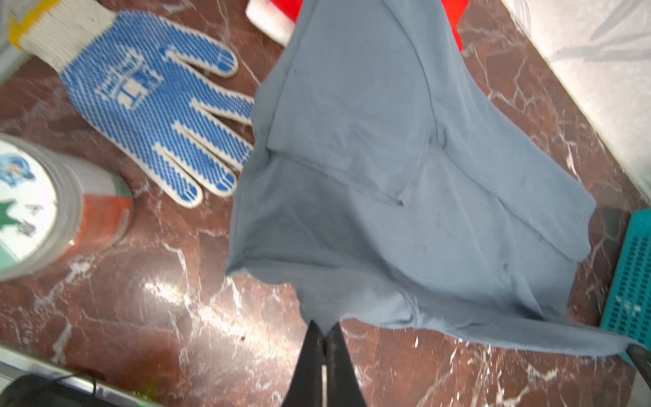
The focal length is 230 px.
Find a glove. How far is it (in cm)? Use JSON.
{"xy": [123, 58], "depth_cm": 21.7}
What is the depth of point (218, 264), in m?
0.25
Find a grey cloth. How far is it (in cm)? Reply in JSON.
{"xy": [403, 207], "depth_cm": 31.1}
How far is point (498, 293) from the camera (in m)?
0.37
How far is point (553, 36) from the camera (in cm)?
42.3
